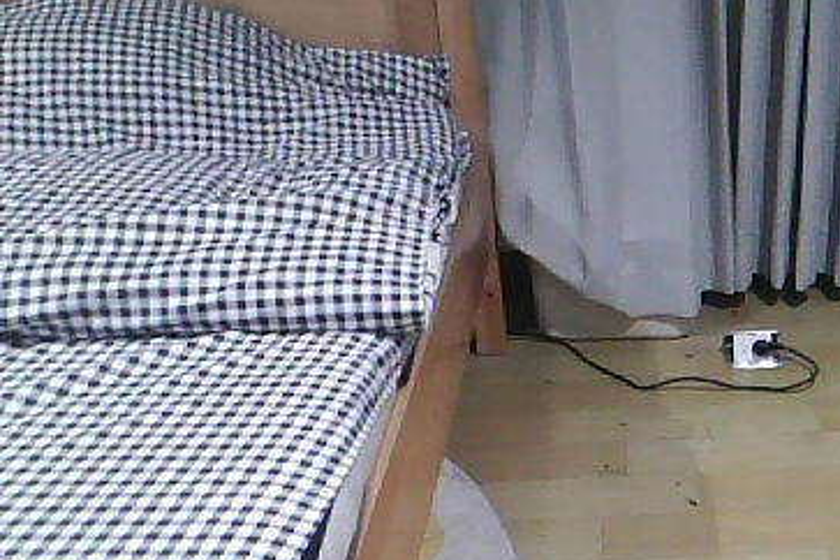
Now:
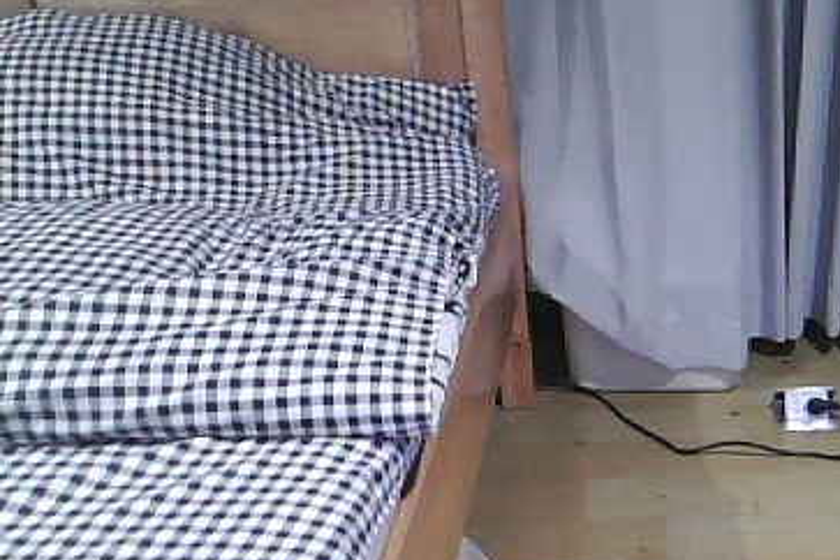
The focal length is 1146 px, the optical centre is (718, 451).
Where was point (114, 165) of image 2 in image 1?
[130, 125]
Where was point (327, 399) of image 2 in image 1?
[337, 298]
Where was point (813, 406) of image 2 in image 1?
[759, 347]
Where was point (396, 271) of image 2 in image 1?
[389, 201]
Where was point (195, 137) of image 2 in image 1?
[201, 101]
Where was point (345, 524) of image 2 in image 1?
[356, 394]
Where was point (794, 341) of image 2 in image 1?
[743, 293]
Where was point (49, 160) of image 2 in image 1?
[72, 121]
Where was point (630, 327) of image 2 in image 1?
[592, 278]
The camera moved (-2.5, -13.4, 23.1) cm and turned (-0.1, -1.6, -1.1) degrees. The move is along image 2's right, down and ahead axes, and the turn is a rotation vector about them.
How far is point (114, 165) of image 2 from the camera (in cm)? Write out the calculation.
Same point in image 1: (130, 125)
Lens distortion: small
With the camera's turn undone = (130, 125) rotated by (0.1, 1.6, 1.1) degrees = (176, 117)
Parallax in x = 176 − 114 = 62 px
Pixels from centre = 176 − 718 = -542 px
Depth = (focal length × move right − pixels from centre × move ahead) ÷ parallax = (1146 × (-2.5) − (-542) × 23.1) ÷ 62 = (-2865 − (-12520.2)) ÷ 62 = 9655.2 ÷ 62 = 155.7 cm
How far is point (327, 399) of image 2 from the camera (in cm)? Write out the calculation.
Same point in image 1: (337, 298)
Lens distortion: small
With the camera's turn undone = (337, 298) rotated by (0.1, 1.6, 1.1) degrees = (375, 290)
Parallax in y = 290 − 399 = -109 px
Pixels from centre = 290 − 451 = -161 px
Depth = (focal length × move down − pixels from centre × move ahead) ÷ parallax = (1146 × (-13.4) − (-161) × 23.1) ÷ (-109) = (-15356.4 − (-3719.1)) ÷ (-109) = -11637.3 ÷ (-109) = 106.8 cm
